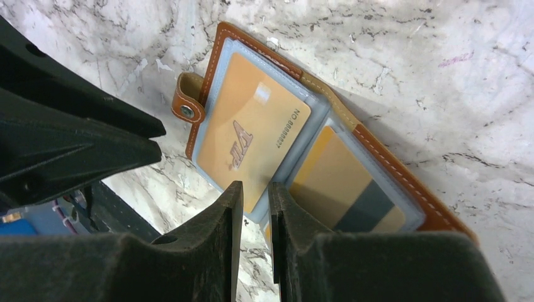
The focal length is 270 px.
Between the gold-toned credit card at (260, 116) and the card holder at (189, 100), the end effector is closest to the gold-toned credit card.
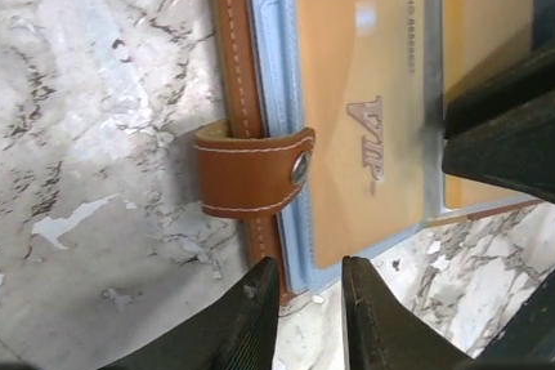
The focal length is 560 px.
Between the pocketed gold card at (361, 18) and the card holder at (281, 169), the end effector is closest to the card holder.
